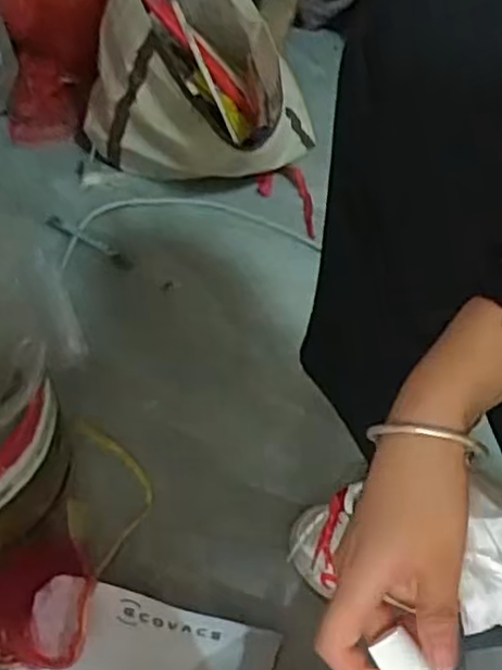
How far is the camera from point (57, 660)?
709 mm

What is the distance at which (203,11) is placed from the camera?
3.175ft

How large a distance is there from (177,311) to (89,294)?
0.109m

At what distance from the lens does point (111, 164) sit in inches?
42.18

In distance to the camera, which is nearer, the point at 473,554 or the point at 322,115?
the point at 473,554

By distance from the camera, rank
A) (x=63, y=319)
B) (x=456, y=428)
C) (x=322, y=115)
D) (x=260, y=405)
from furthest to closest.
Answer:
(x=322, y=115) → (x=260, y=405) → (x=63, y=319) → (x=456, y=428)

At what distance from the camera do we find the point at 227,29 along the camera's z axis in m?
0.971

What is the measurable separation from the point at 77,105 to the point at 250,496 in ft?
1.918

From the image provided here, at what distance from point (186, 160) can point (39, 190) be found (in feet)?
0.651

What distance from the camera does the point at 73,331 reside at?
0.728 m

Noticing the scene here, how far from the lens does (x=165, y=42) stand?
0.956 meters

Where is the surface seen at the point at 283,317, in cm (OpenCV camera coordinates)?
(4.2, -2.0, 98.1)

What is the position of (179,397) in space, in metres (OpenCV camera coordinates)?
(-0.082, 0.076, 0.896)

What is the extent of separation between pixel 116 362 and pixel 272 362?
187mm

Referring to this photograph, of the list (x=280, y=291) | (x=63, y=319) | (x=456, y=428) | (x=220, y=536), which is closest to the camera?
(x=456, y=428)

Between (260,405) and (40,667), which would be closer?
(40,667)

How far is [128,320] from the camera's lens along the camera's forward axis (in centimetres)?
94.0

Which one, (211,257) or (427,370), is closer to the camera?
(427,370)

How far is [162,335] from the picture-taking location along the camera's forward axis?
947mm

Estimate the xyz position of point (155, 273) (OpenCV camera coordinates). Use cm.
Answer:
(-11.9, -7.5, 99.7)

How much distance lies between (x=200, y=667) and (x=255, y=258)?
1.743 feet

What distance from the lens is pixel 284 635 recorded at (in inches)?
28.76

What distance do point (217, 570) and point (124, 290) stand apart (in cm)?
37.3
